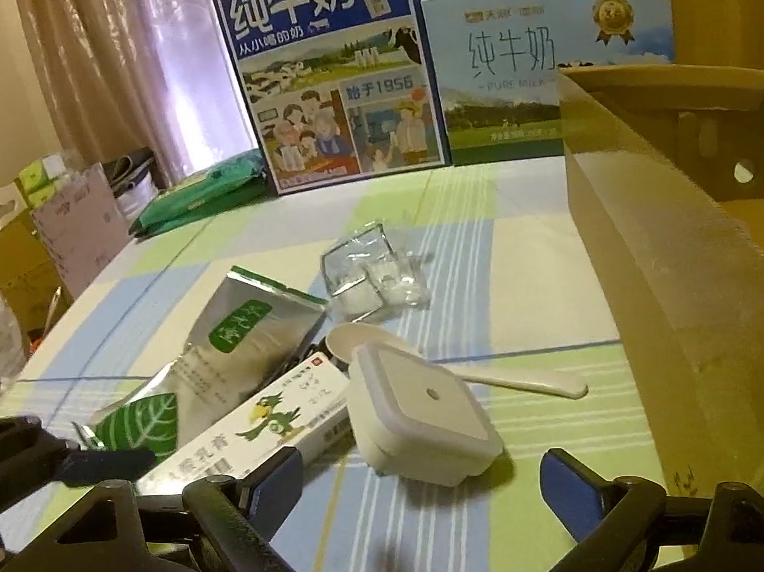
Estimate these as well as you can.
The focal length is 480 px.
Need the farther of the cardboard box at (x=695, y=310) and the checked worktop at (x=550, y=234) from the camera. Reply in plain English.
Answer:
Comparing the checked worktop at (x=550, y=234) and the cardboard box at (x=695, y=310), the more distant object is the checked worktop.
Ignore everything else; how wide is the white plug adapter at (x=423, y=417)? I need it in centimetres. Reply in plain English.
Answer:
For the white plug adapter at (x=423, y=417), the width is 7.4cm.
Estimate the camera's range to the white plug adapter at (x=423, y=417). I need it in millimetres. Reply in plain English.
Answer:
The camera is separated from the white plug adapter at (x=423, y=417) by 192mm.
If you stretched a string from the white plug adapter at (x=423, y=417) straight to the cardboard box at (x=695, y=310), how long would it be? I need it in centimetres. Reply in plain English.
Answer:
The cardboard box at (x=695, y=310) lies at a distance from the white plug adapter at (x=423, y=417) of about 11.3cm.
